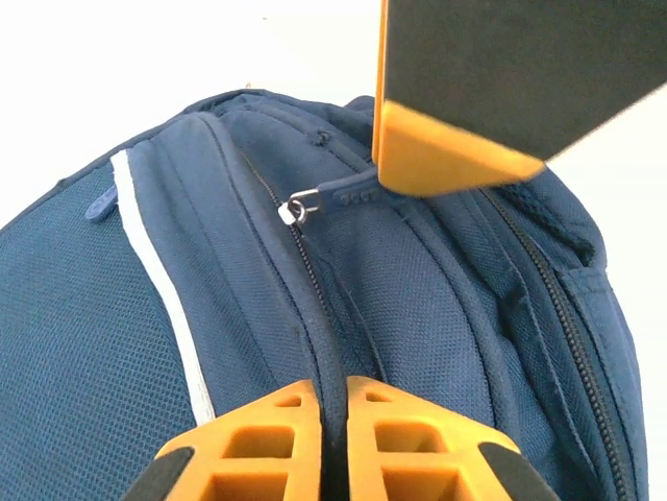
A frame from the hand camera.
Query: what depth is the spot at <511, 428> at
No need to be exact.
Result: approximately 10 cm
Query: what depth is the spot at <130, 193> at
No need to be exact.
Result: approximately 16 cm
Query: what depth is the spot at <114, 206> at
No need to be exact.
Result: approximately 17 cm
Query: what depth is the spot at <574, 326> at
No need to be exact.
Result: approximately 10 cm
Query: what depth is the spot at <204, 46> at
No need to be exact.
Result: approximately 42 cm
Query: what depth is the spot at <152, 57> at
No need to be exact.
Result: approximately 45 cm
